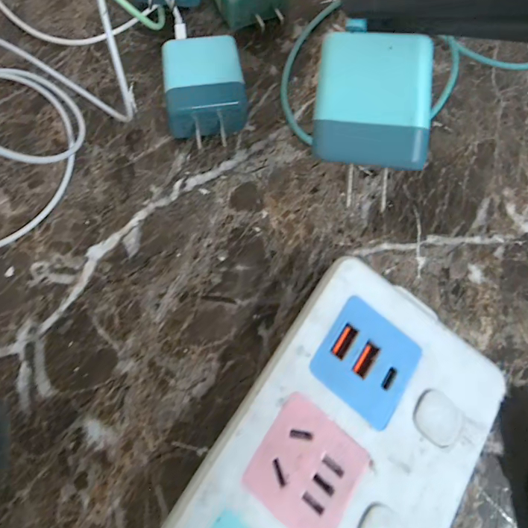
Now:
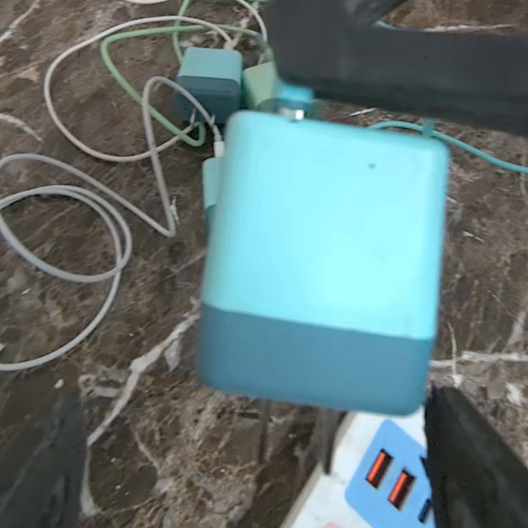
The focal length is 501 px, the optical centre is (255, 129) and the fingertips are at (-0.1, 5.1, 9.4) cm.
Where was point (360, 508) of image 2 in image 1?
[325, 378]
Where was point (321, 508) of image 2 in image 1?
[285, 379]
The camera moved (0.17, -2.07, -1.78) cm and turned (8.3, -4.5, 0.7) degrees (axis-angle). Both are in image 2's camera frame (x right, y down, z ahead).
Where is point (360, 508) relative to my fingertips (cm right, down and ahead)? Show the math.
Same point in image 1: (325, 378)
Lens distortion: small, but non-square pixels can throw off triangulation
Estimated depth ≈ 19.1 cm
Right of the camera ≈ 4.0 cm
Down from the camera ≈ 13.5 cm
Offset = (right, down, depth) − fingertips = (4.0, 13.5, 19.1) − (-0.1, 5.1, 9.4) = (4.1, 8.4, 9.7) cm
Between the fingers? no
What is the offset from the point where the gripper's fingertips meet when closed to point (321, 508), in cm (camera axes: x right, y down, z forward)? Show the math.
Same point in image 1: (285, 379)
Lens distortion: small, but non-square pixels can throw off triangulation
Estimated depth ≈ 19.1 cm
Right of the camera ≈ 2.5 cm
Down from the camera ≈ 13.5 cm
Offset = (right, down, depth) − fingertips = (2.5, 13.5, 19.1) − (-0.1, 5.1, 9.4) = (2.6, 8.4, 9.7) cm
Between the fingers? no
